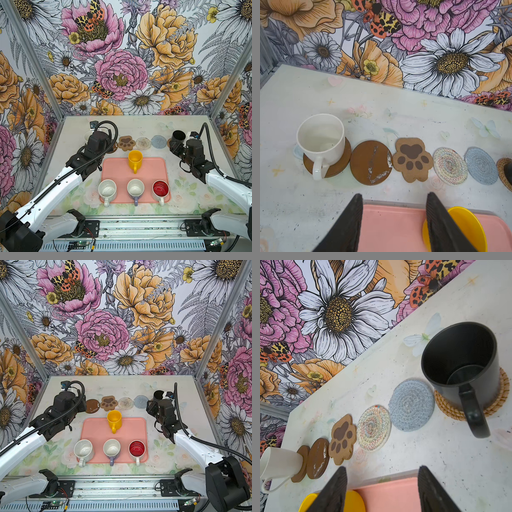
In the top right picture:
> The tray at (x=390, y=227) within 40 centimeters of the fingers' ends?
yes
> How far is the blue disc at (x=481, y=166) from my fingertips, in cm?
43.4
> From the wrist camera, does the white mug at (x=320, y=135) show up left or right of the gripper?
left
> Say how far the tool tip is from the bare brown disc at (x=367, y=161). [cm]
27.8
> Along the approach vector, what's the offset from the TCP to the white mug at (x=320, y=135), in cm?
21.3
